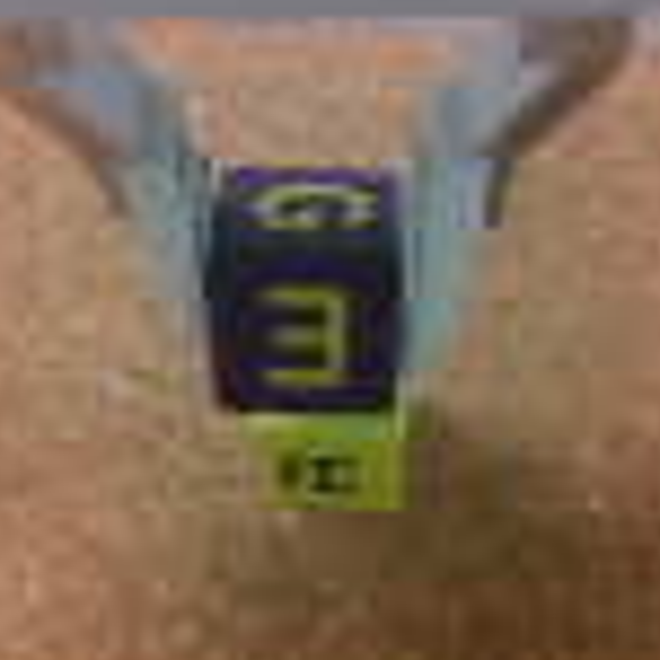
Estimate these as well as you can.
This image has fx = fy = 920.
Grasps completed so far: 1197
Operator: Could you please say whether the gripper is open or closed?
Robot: Closed around a block.
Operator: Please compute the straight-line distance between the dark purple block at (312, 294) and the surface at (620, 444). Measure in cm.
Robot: 10.1 cm
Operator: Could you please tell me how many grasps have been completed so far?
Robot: 1197 grasps.
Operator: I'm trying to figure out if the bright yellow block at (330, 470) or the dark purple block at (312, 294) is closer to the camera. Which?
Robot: the dark purple block
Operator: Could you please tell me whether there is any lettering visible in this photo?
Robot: Yes, there is.
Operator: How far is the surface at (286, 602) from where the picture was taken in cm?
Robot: 21.6 cm
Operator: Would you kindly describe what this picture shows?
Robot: A gripper with two grey fingers holds a dark purple block with yellow letters above a bright yellow-green block with a black letter, over a speckled brown surface.
